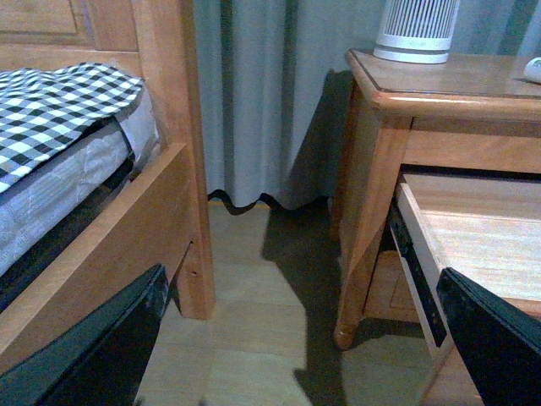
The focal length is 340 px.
### How far off is the checked cloth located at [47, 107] from whoever took this picture? Round it.
The depth is 31 centimeters.

### Sideways adjustment for the checked cloth? Round it.
It's 22 centimeters to the left.

